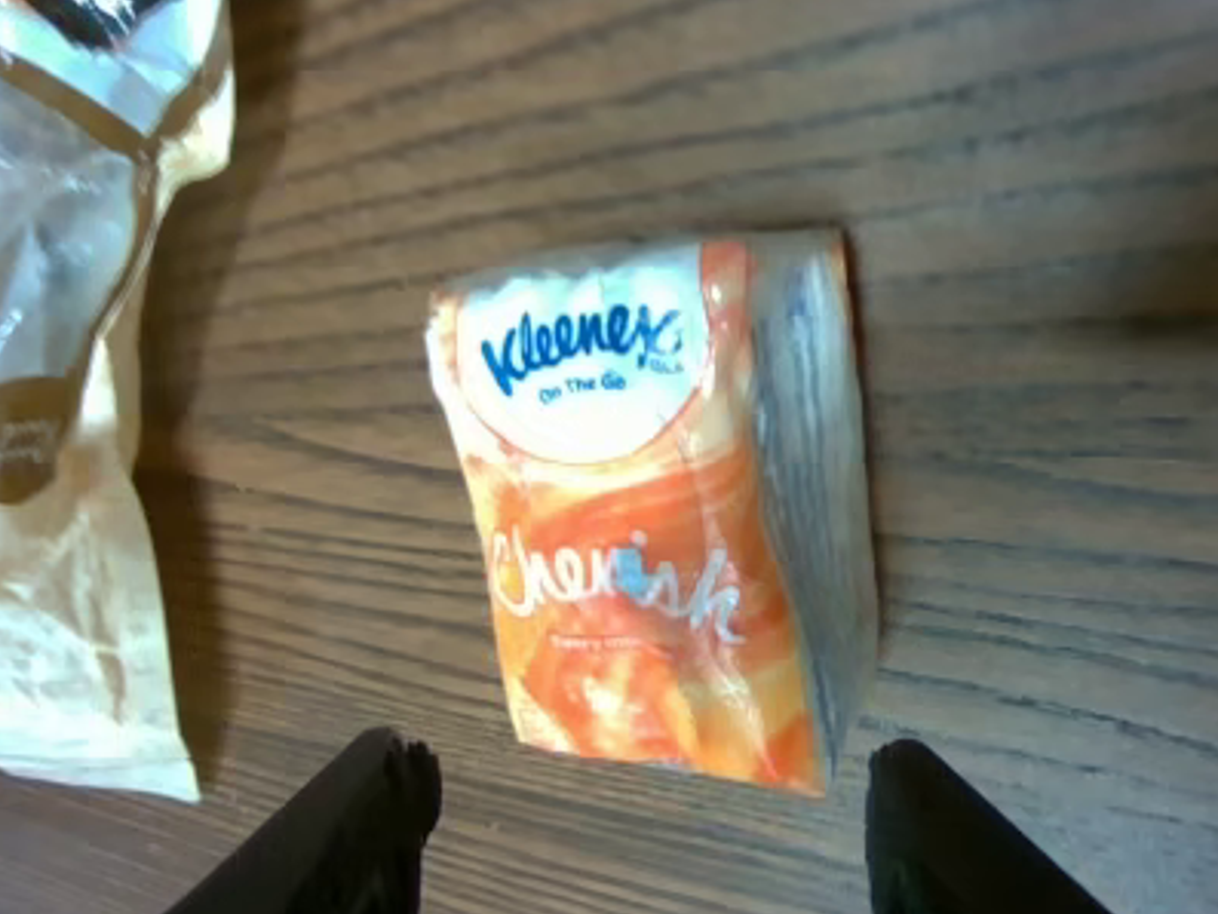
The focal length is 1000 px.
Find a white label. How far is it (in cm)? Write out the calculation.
Pixel: (587, 348)
Edge pixels: (571, 273), (607, 457)
Size in the image = sqrt((607 - 571)^2 + (457 - 273)^2) = 187 px
Real size: about 2.3 cm
Depth = focal length * real size / size in the image = 1000 * 2.3 / 187 = 12.3 cm
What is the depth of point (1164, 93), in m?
0.117
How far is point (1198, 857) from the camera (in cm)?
14.1
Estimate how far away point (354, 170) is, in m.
0.169
